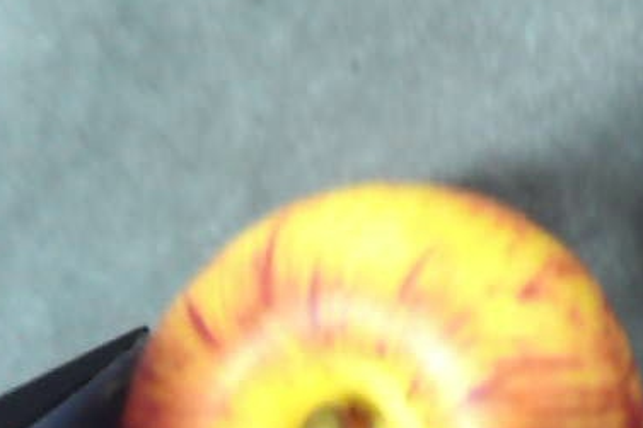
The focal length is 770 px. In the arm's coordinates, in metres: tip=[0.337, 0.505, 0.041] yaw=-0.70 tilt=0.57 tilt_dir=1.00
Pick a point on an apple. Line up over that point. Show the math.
Apple: at (384, 398)
Spot straight below the gripper: (429, 348)
Gap right in the picture: about -0.002 m
Gap up in the picture: about -0.006 m
Picture right, in the arm's axes = (cos(yaw), sin(yaw)) = (cos(-0.70), sin(-0.70)) = (0.765, -0.644)
Picture up, in the arm's axes = (-sin(yaw), cos(yaw)) = (0.644, 0.765)
Move = gap right * picture right + gap up * picture up = -0.002 * (0.765, -0.644) + (-0.006) * (0.644, 0.765) = (-0.005, -0.003) m
Target = tip + move = (0.337, 0.505) + (-0.005, -0.003) = (0.332, 0.502) m
Distance to move = sqrt((-0.005)^2 + (-0.003)^2) = 0.006 m
Lined up before the move (within 0.02 m)? 0.006 < 0.02, so yes
